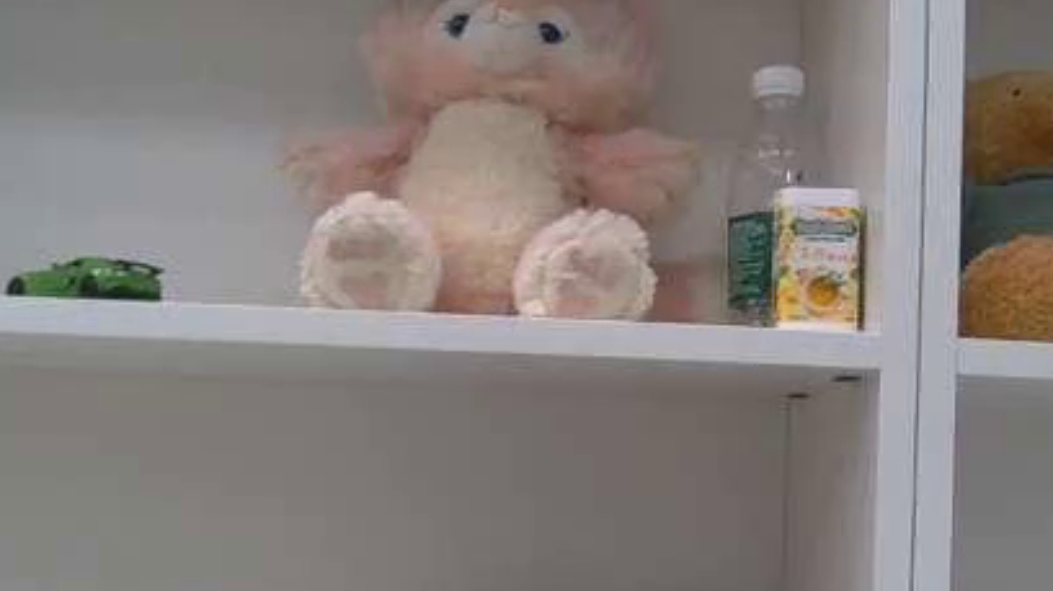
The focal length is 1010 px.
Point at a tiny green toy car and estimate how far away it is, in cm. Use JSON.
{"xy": [81, 277], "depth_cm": 49.3}
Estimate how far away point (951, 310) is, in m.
0.491
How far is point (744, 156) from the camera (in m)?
0.623
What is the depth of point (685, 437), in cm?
72.7
